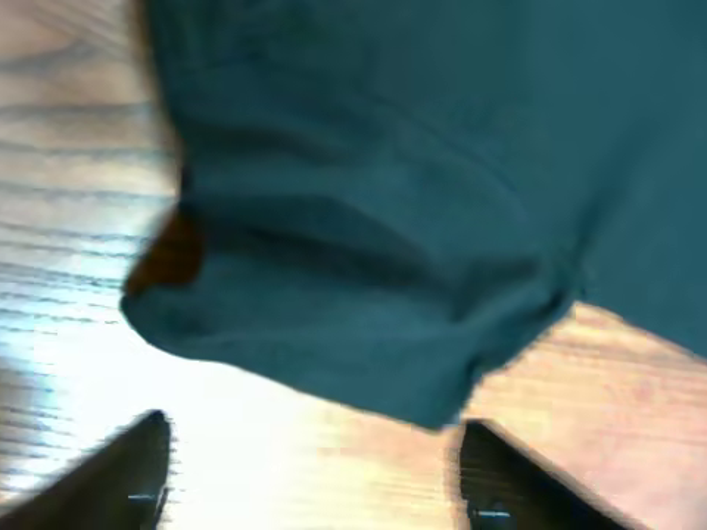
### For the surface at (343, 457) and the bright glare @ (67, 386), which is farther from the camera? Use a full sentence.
Ranking the surface at (343, 457) and the bright glare @ (67, 386) by depth, the farther comes out as the surface at (343, 457).

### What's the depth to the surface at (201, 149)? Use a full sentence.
The depth of the surface at (201, 149) is 14.7 centimeters.

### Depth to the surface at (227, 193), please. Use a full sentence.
The distance between the lens and the surface at (227, 193) is 15.5 centimeters.

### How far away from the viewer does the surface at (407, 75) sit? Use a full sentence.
Looking through the camera, the surface at (407, 75) is about 16.3 centimeters away.

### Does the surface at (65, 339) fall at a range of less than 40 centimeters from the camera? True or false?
true

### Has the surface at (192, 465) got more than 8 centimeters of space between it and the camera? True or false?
true

